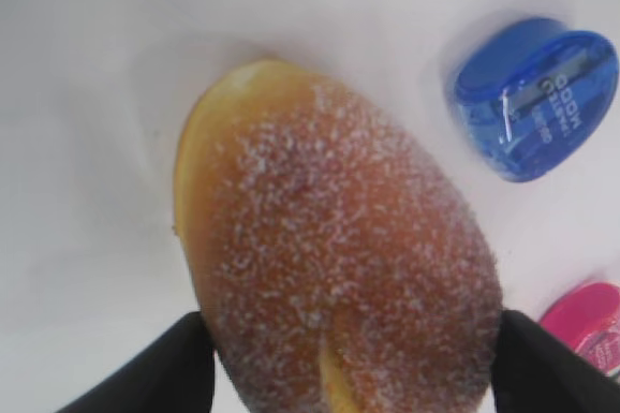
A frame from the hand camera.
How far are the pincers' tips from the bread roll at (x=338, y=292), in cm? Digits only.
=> 3
